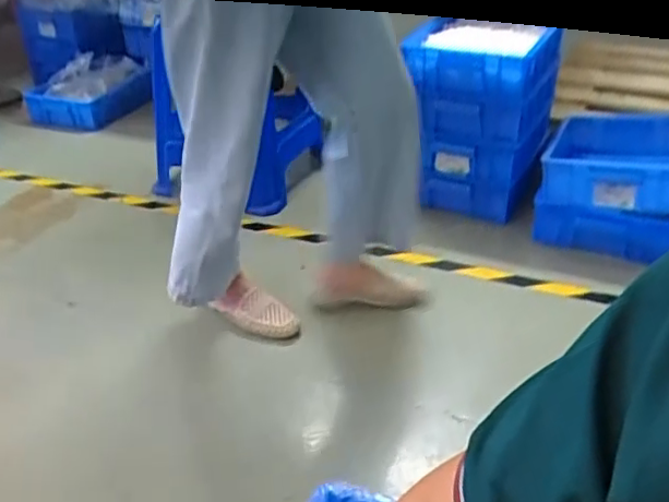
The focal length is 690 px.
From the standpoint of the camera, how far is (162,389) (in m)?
1.213

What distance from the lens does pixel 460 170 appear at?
1.494 m

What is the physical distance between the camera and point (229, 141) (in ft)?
3.157

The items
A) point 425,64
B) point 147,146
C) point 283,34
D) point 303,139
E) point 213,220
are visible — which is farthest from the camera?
point 147,146

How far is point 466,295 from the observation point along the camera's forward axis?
1.415m

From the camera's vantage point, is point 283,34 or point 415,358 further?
point 415,358

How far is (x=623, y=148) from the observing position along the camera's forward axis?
149.0 centimetres

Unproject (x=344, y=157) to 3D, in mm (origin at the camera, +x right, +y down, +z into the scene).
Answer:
(17, -167, 1229)

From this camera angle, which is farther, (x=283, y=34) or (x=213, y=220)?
(x=213, y=220)

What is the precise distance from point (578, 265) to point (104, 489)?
100.4 cm

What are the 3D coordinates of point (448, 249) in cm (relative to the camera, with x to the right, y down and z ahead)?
(24.4, -0.4, 149.7)

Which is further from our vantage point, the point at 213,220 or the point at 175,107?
the point at 175,107

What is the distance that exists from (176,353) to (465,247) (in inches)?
26.10

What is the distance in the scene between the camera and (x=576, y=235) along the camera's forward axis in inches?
57.08

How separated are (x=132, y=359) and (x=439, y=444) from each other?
1.771ft

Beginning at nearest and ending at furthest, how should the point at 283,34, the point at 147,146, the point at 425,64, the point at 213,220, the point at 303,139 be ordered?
the point at 283,34 → the point at 213,220 → the point at 425,64 → the point at 303,139 → the point at 147,146

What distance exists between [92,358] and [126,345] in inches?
2.35

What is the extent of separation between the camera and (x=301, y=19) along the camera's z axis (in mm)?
823

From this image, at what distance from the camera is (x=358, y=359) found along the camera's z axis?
4.363 feet

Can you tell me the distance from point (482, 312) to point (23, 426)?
2.887 feet

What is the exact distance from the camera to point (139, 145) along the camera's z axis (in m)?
2.321

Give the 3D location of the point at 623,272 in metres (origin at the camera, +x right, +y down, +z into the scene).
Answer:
(0.587, 0.043, 1.427)

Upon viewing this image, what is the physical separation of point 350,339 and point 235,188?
0.452 metres
